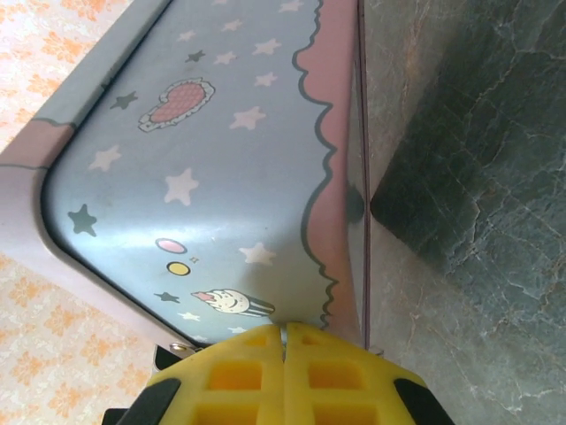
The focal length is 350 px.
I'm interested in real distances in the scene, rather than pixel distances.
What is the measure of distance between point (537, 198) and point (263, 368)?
0.10 m

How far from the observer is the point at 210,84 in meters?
0.07

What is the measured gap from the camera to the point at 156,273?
6.8 centimetres

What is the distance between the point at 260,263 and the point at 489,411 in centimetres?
16.7

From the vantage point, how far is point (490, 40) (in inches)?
4.57

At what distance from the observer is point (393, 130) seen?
0.19 metres

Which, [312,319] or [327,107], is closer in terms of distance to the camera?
[327,107]

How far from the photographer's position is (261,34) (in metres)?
0.08

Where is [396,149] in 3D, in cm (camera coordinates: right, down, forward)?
(6.1, -3.4, 19.3)

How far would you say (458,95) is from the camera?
137 millimetres

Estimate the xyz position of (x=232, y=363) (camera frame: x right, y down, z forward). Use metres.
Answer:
(-0.011, 0.032, 0.072)

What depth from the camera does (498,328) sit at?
0.14m

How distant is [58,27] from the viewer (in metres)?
0.48

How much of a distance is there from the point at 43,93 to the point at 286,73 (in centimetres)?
68.6

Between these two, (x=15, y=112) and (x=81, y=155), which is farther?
(x=15, y=112)

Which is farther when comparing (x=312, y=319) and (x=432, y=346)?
(x=432, y=346)

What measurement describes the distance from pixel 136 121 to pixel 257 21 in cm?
3.8
